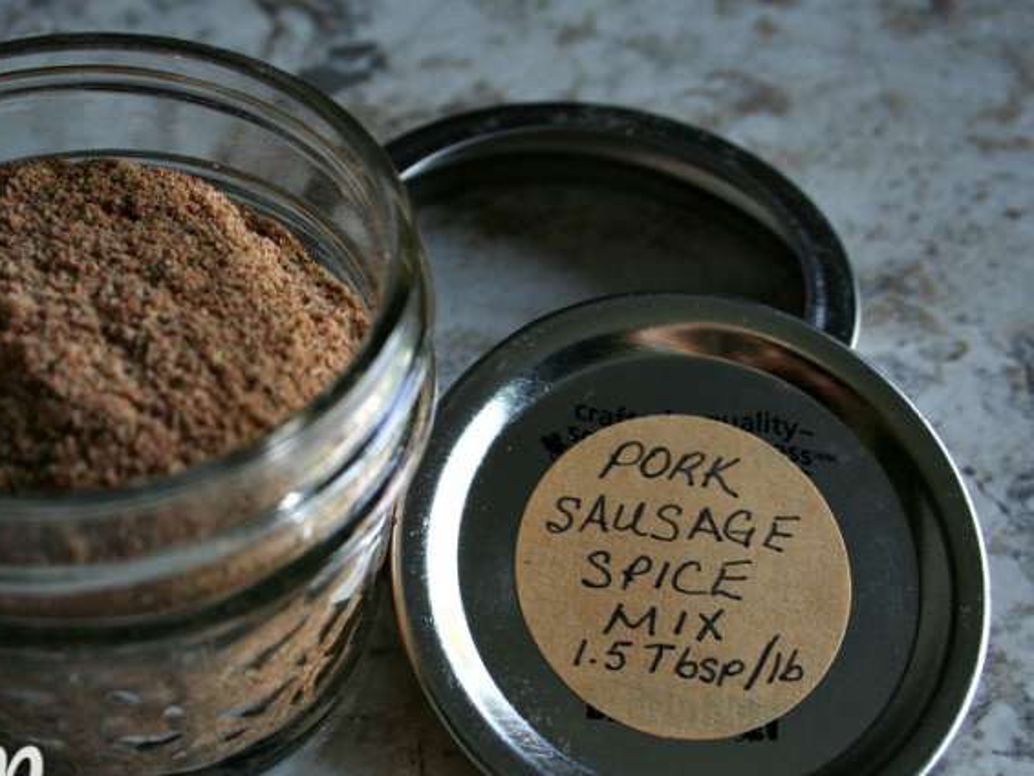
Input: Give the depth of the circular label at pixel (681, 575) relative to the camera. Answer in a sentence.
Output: Looking through the camera, the circular label at pixel (681, 575) is about 285 mm away.
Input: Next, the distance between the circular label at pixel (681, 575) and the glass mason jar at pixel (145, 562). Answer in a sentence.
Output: The straight-line distance between the circular label at pixel (681, 575) and the glass mason jar at pixel (145, 562) is 73 mm.
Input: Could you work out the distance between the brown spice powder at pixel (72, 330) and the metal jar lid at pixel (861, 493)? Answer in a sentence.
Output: In the real scene, the brown spice powder at pixel (72, 330) and the metal jar lid at pixel (861, 493) are separated by 96 mm, point to point.
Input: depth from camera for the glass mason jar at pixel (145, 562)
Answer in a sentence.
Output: The glass mason jar at pixel (145, 562) is at a depth of 237 mm.
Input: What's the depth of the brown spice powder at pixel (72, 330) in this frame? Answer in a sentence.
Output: The brown spice powder at pixel (72, 330) has a depth from the camera of 252 mm.
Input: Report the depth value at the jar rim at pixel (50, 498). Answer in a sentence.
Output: Looking through the camera, the jar rim at pixel (50, 498) is about 232 mm away.
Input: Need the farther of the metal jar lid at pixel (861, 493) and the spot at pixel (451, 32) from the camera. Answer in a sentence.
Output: From the camera's viewpoint, the farther of the metal jar lid at pixel (861, 493) and the spot at pixel (451, 32) is the spot at pixel (451, 32).
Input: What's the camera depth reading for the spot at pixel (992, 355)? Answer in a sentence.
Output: Along the camera's viewing axis, the spot at pixel (992, 355) is 321 mm out.
